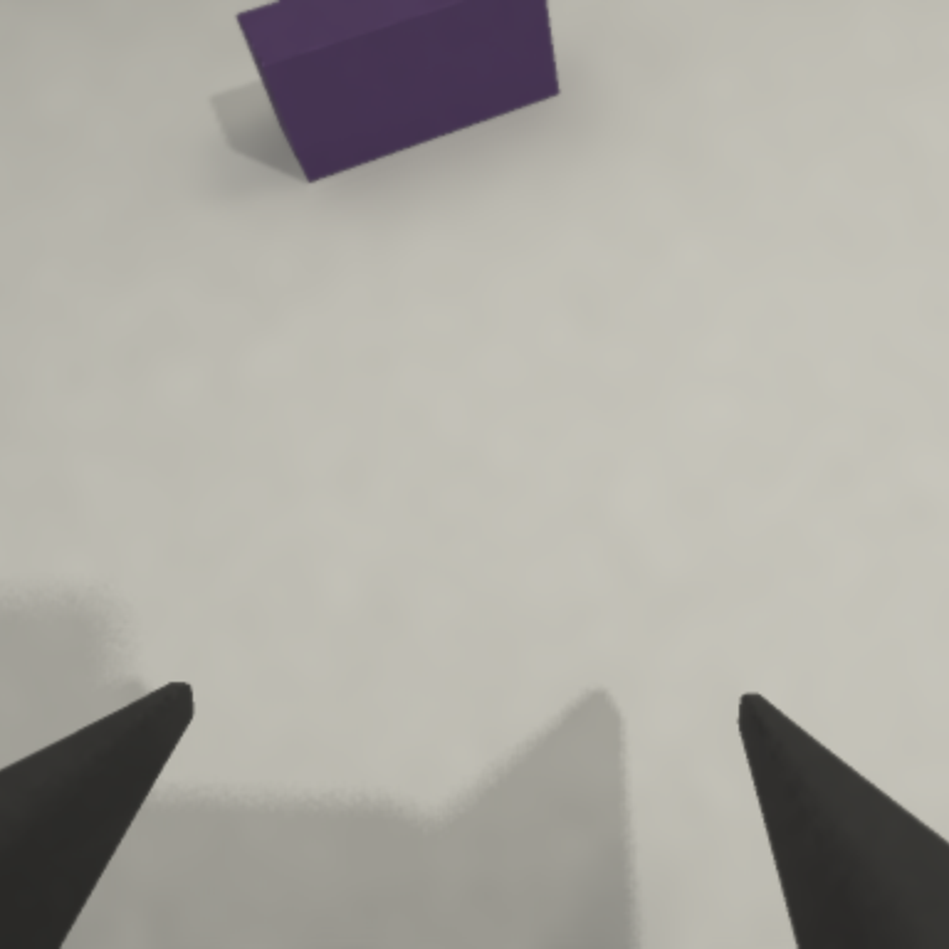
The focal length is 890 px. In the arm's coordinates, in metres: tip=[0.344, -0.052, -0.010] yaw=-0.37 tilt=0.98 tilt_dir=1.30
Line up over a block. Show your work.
Block: at (394, 70)
Where the gripper would land if it went straight down: (511, 792)
Gap right in the picture ≈ -0.043 m
Gap up in the picture ≈ 0.212 m
Picture right, in the arm's axes = (cos(yaw), sin(yaw)) = (cos(-0.37), sin(-0.37)) = (0.932, -0.362)
Picture up, in the arm's axes = (-sin(yaw), cos(yaw)) = (0.362, 0.932)
Move = gap right × picture right + gap up × picture up = -0.043 × (0.932, -0.362) + 0.212 × (0.362, 0.932) = (0.037, 0.213) m
New position = tip + move = (0.344, -0.052) + (0.037, 0.213) = (0.381, 0.161) m
Distance to move = √(0.037² + 0.213²) = 0.216 m
Lined up before the move (within 0.02 m)? 0.216 ≥ 0.02, so no
